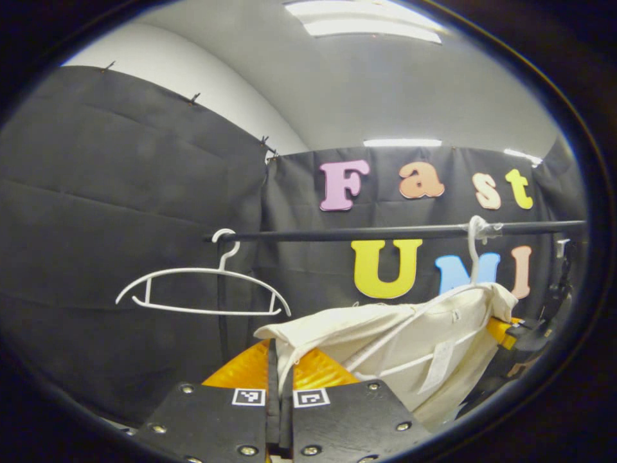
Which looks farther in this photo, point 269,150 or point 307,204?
point 269,150

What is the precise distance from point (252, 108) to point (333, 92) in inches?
34.51

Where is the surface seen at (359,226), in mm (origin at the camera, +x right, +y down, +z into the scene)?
(251, -27, 982)

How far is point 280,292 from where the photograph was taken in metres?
0.942

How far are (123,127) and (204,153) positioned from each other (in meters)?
0.440

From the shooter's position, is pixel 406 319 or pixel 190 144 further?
pixel 190 144

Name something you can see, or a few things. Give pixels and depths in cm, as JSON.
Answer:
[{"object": "dark rail", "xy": [382, 231], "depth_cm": 27.6}, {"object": "cream garment", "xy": [414, 341], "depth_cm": 17.0}]

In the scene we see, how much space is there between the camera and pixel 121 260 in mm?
442

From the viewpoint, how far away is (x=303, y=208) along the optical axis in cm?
111.4

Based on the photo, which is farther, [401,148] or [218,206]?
[401,148]

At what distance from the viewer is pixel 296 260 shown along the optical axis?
98.7 cm

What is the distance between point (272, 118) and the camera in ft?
5.700

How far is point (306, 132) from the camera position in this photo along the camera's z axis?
2.354 metres

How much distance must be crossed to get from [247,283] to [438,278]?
89.5 centimetres

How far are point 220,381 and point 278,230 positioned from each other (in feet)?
3.402

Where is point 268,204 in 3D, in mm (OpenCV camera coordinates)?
(-235, -185, 1186)

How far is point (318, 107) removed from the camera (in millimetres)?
1876

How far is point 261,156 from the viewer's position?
1277 millimetres
